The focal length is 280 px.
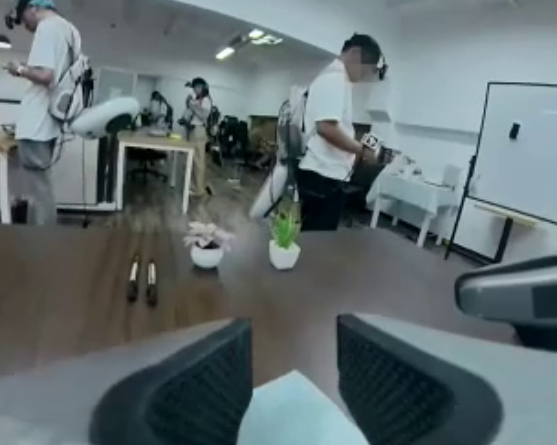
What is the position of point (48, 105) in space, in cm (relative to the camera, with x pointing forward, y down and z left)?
(117.7, -59.5, 127.3)

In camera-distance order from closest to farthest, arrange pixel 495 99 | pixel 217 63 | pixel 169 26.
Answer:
pixel 495 99
pixel 169 26
pixel 217 63

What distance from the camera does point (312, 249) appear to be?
0.712 meters

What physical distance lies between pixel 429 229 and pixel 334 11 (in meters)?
2.898

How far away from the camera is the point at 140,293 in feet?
1.402

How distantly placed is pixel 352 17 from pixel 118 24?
416.6 cm

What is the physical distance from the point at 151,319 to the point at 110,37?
569.5 centimetres

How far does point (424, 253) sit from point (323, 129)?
2.473ft

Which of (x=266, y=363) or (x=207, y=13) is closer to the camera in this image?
(x=266, y=363)

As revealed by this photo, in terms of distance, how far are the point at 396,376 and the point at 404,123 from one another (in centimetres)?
379.9

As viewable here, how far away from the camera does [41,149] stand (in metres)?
1.265

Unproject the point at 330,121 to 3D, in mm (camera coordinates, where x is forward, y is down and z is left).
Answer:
(1250, -482, -252)

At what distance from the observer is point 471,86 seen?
2415mm

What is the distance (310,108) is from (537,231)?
2.532 meters

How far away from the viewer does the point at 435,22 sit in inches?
103.69

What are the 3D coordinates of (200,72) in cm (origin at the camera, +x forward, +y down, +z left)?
(483.7, -292.8, 157.3)

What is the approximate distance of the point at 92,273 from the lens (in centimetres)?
44.1

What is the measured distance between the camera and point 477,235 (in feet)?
8.627

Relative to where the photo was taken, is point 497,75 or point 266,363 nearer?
point 266,363

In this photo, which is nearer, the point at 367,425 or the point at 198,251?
the point at 367,425

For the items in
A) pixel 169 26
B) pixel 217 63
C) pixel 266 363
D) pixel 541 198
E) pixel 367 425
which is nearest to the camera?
pixel 367 425

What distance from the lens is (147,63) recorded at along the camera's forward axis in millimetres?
4369

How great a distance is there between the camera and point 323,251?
709 millimetres
